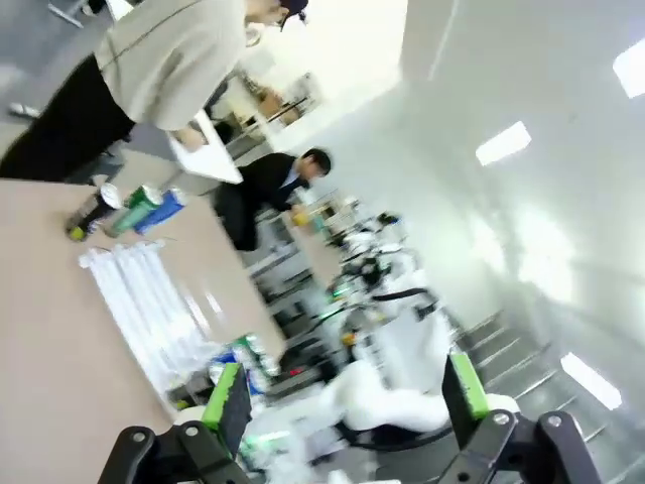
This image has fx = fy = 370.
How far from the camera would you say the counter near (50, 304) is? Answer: 0.43 metres
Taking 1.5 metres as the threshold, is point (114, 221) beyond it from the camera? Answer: No
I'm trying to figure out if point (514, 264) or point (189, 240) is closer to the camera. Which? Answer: Point (189, 240)
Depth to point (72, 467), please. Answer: 0.32 metres
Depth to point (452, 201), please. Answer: 4.98 metres
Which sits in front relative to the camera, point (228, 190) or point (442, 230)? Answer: Point (228, 190)
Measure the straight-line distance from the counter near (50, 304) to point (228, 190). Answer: 2.33 metres
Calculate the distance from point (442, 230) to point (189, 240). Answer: 4.75 metres
